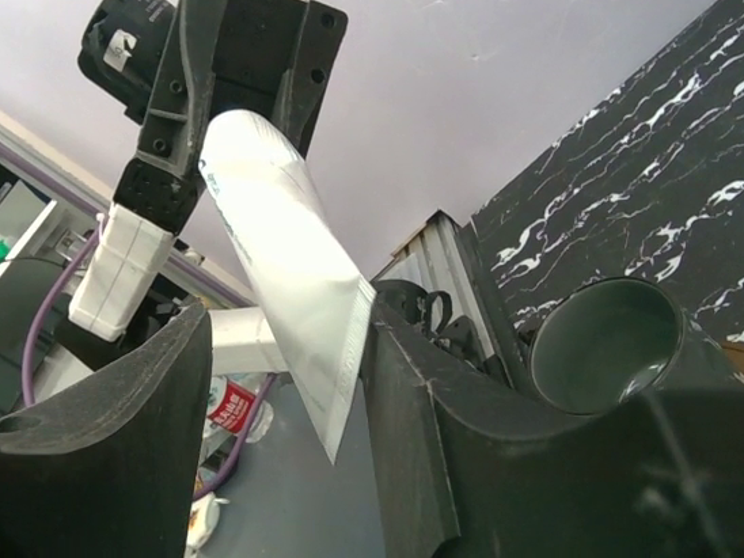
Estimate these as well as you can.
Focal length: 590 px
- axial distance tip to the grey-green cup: 101 mm.
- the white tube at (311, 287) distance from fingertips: 16 mm.
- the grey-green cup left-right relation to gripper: Right.
